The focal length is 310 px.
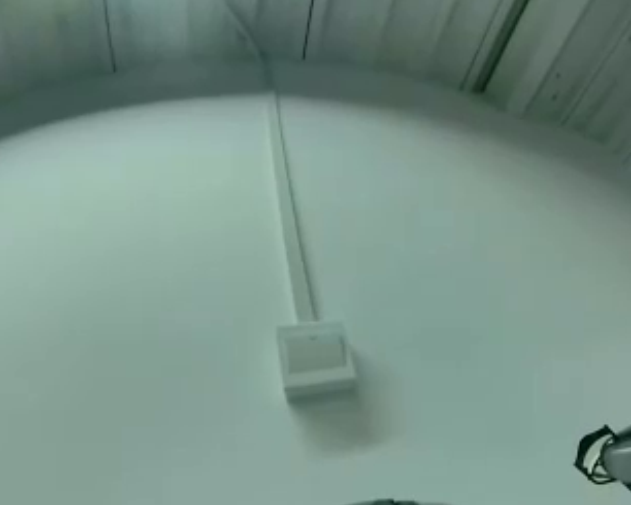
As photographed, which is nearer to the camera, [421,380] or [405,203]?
[421,380]

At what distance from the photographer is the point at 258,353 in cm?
38.6

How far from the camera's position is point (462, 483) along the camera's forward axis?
0.28 metres

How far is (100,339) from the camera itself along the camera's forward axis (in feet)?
1.26

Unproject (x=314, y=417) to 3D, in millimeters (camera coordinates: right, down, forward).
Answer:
(-7, 190, 332)

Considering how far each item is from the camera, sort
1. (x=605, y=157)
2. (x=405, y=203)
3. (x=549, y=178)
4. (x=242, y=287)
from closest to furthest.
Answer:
1. (x=242, y=287)
2. (x=405, y=203)
3. (x=549, y=178)
4. (x=605, y=157)

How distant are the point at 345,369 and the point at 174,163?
54.8 cm

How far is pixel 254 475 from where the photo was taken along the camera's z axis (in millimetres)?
284

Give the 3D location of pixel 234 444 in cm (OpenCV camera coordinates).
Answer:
(-10.1, 20.5, 30.7)

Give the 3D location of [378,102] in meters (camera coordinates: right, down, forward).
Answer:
(0.180, -0.485, 0.990)

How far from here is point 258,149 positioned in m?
0.70

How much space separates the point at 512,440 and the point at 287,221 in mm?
492

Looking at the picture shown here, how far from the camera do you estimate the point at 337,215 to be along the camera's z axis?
57.8 cm

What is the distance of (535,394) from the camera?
361 mm

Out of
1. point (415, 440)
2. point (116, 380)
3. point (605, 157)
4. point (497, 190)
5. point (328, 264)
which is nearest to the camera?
point (415, 440)

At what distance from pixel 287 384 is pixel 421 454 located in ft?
0.61

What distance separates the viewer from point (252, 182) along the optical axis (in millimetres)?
622

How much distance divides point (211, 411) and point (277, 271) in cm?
22.0

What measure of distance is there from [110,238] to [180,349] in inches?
10.02

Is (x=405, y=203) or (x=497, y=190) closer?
(x=405, y=203)

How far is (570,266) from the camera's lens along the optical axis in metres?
0.58

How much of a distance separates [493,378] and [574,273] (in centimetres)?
41.5

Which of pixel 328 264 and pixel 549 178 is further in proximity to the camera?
pixel 549 178
